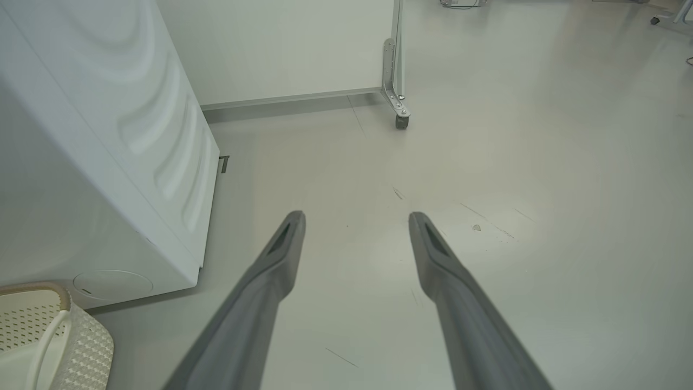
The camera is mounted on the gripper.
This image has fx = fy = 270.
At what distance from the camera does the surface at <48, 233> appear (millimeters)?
roughly 310 millimeters
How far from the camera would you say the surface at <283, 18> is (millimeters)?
roughly 714 millimeters
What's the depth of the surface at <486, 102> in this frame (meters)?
roughly 1.002 meters
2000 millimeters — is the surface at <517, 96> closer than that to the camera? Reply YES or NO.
YES
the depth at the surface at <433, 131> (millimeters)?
roughly 869 millimeters
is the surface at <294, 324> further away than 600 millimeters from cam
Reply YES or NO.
NO
